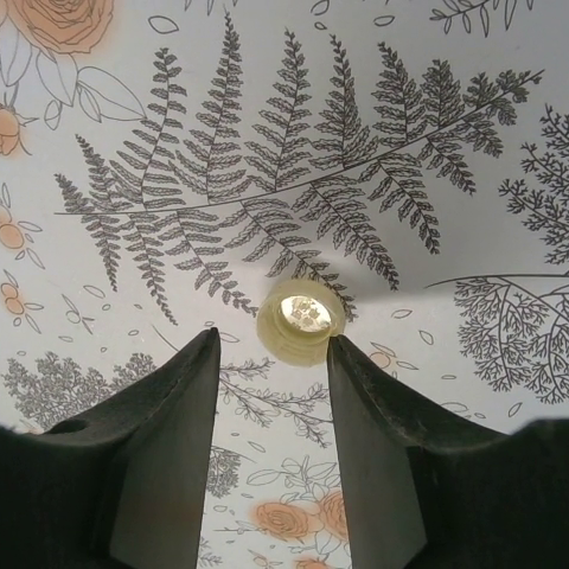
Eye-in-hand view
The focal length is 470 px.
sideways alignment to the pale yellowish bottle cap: 1.0 cm right
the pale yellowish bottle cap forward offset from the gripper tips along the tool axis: 1.8 cm
